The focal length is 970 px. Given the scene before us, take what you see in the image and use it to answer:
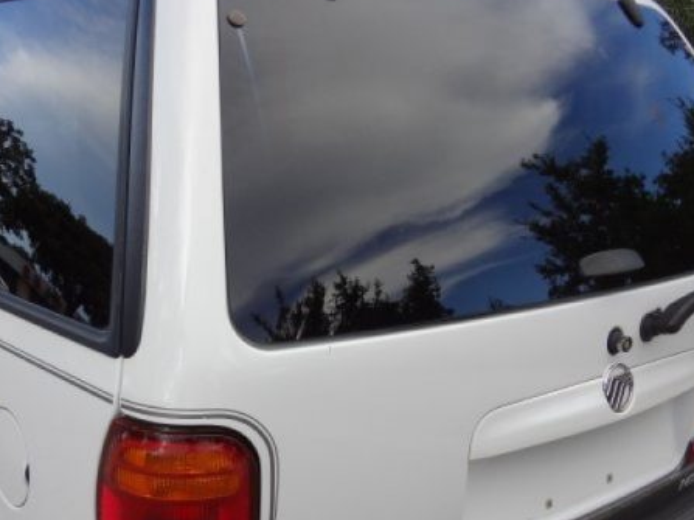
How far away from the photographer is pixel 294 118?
1.84 metres

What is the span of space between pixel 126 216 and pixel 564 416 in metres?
1.03

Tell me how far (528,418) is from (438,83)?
2.38 ft

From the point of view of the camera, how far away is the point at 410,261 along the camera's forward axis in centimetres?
192

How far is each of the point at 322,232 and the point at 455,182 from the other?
0.36 metres

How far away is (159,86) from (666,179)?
139 centimetres

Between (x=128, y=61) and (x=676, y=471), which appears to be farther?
(x=676, y=471)

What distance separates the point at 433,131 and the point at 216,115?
1.66ft

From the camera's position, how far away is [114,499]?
166 cm

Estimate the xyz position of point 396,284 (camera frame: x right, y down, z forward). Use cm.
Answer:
(10, 5, 189)

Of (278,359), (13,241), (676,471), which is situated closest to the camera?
(278,359)

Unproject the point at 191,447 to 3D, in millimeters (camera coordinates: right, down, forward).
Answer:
(-266, 321, 1625)

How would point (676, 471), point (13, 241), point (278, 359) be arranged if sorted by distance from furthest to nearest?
point (676, 471) > point (13, 241) > point (278, 359)

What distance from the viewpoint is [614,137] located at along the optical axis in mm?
2409

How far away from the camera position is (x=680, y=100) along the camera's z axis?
272cm

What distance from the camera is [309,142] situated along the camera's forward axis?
1.85 m

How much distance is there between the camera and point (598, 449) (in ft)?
7.40

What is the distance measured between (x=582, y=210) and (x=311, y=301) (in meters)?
0.80

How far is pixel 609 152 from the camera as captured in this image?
7.79ft

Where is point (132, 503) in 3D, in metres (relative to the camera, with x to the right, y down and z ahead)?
(-0.37, 0.42, 1.64)

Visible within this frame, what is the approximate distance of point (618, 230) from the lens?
2.32m

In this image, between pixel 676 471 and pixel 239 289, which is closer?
pixel 239 289

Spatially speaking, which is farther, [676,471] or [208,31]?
[676,471]
